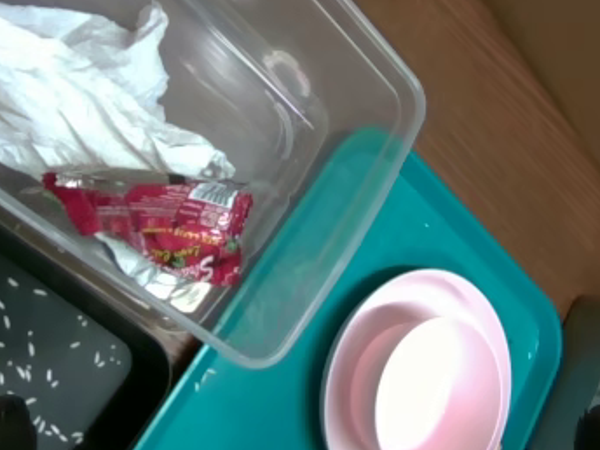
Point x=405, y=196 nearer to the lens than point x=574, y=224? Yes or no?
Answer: Yes
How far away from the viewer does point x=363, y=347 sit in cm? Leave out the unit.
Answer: 40.4
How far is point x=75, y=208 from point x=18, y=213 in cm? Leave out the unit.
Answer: 2.5
